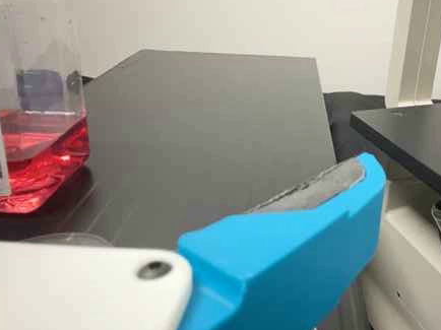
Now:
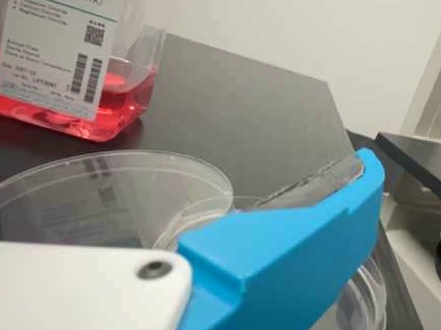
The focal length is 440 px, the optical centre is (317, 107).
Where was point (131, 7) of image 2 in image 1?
[7, 67]
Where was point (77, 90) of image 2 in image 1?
out of view
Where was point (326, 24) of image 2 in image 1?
out of view
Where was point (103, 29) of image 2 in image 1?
out of view
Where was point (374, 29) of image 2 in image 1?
out of view
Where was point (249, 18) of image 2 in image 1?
[234, 8]
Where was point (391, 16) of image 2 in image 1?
out of view
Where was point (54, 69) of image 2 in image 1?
out of view
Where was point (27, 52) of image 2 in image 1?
out of view
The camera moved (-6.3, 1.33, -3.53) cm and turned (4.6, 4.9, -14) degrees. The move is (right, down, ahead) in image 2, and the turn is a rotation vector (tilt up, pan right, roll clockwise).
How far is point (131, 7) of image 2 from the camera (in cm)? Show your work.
Match in image 1: (7, 67)
Lens distortion: too large to triangulate
Depth ≈ 24.8 cm
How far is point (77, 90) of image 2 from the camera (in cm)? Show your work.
Match in image 1: out of view, so can't triangulate
Depth ≈ 25.1 cm
